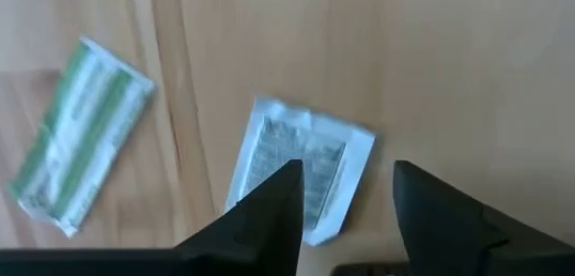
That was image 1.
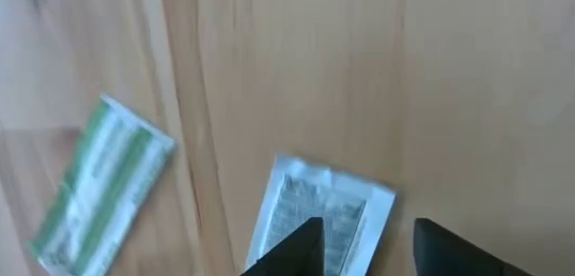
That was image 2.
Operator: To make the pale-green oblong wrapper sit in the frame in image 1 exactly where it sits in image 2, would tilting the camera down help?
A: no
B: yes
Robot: A
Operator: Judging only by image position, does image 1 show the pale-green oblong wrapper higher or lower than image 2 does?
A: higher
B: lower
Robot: A
